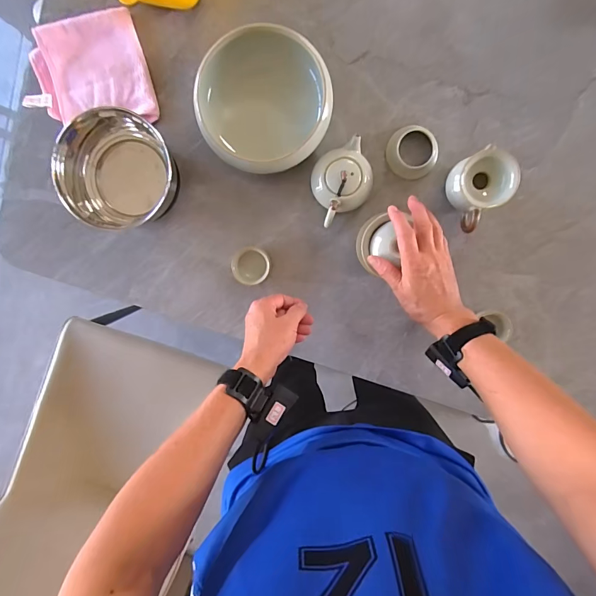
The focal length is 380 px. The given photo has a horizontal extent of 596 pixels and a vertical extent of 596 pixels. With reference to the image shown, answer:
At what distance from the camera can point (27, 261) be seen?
62.6cm

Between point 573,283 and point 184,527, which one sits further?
point 573,283

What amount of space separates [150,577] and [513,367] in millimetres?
406

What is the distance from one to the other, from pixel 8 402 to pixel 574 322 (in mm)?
1744

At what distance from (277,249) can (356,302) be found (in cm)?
15.5

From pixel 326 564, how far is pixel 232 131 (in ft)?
1.796

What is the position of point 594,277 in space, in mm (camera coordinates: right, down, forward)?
(470, -32, 595)

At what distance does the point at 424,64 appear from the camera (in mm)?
561

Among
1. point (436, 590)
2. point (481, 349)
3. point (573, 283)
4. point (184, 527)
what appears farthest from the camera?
point (573, 283)

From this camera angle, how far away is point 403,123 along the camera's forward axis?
573 millimetres

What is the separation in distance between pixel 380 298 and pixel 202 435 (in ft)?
1.141

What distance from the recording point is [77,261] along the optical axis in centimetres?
62.7

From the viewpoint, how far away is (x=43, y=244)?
0.618 meters

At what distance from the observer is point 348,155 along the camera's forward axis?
0.539 meters

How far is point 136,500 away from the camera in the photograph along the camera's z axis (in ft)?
1.115

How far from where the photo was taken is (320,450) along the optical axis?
18.06 inches

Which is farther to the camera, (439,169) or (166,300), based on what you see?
(166,300)

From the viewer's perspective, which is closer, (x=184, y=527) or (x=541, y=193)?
(x=184, y=527)

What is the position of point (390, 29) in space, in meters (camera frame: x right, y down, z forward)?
(0.137, -0.398, 0.556)

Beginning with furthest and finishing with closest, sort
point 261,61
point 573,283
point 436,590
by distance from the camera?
point 573,283 → point 261,61 → point 436,590

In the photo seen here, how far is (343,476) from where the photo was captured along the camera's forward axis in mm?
381

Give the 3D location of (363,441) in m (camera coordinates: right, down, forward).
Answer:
(0.081, 0.179, 0.465)

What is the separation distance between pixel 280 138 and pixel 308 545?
52.6 cm
